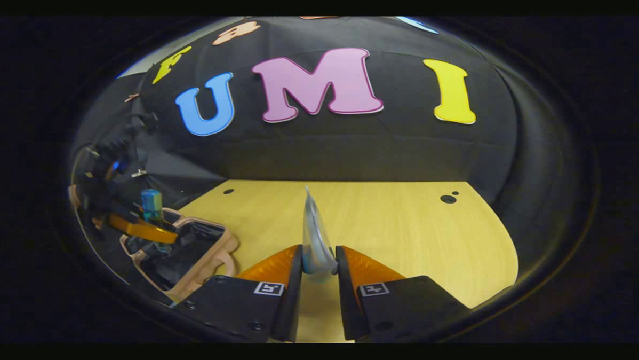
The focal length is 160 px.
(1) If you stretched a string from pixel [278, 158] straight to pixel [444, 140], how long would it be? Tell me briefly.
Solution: Straight-line distance, pixel [278, 158] to pixel [444, 140]: 658 millimeters.
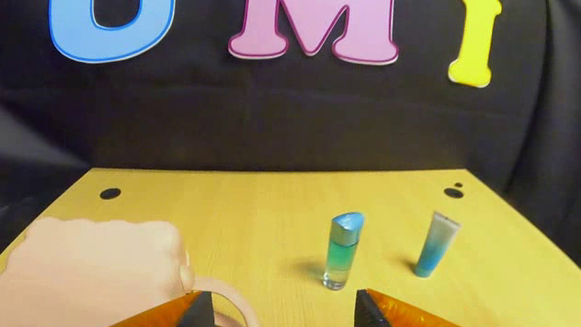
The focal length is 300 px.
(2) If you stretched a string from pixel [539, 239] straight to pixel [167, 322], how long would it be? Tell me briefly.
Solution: Straight-line distance, pixel [539, 239] to pixel [167, 322]: 706 millimeters.
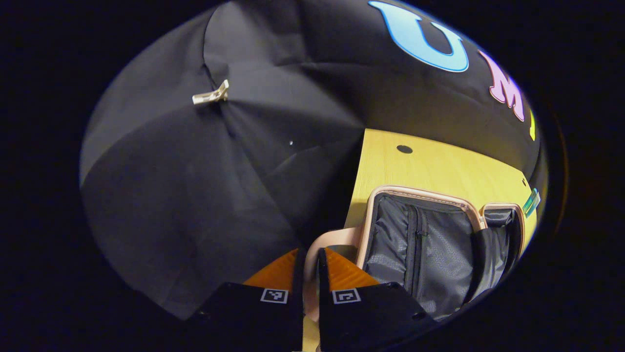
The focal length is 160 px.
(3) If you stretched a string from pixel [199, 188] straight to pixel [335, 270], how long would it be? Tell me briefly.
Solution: Straight-line distance, pixel [199, 188] to pixel [335, 270]: 293 millimeters.
